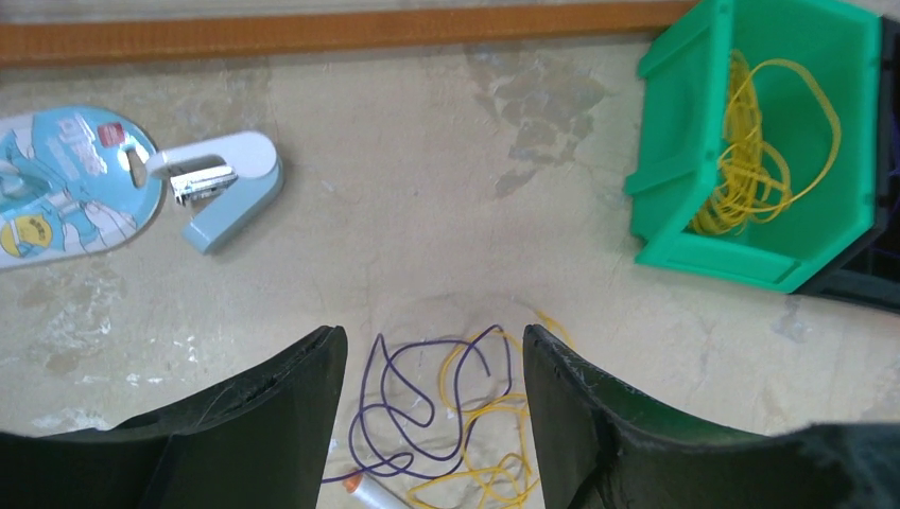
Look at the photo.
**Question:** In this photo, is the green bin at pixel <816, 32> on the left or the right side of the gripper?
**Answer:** Right

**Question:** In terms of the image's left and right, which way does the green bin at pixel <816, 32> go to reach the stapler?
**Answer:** Left

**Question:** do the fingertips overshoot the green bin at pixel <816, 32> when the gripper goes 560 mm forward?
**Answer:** Yes

